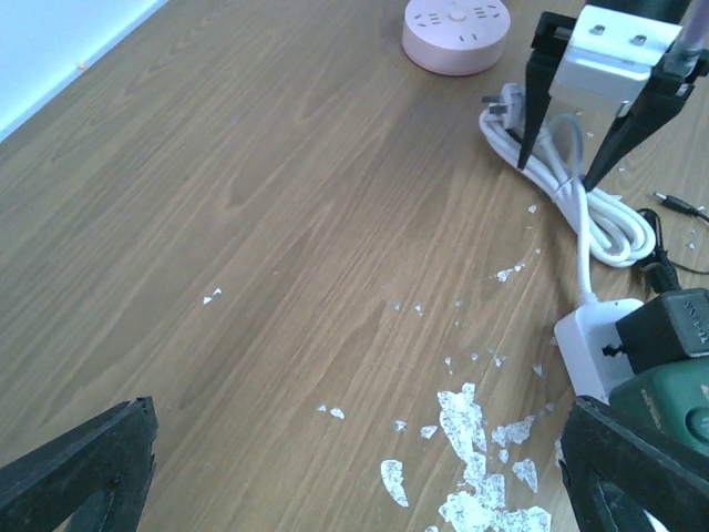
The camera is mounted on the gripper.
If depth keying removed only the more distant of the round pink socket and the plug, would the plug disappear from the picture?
no
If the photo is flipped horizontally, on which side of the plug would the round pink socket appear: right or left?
right
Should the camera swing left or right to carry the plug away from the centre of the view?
left
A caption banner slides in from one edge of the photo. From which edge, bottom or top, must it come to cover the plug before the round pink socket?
bottom
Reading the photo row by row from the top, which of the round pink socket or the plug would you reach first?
the round pink socket
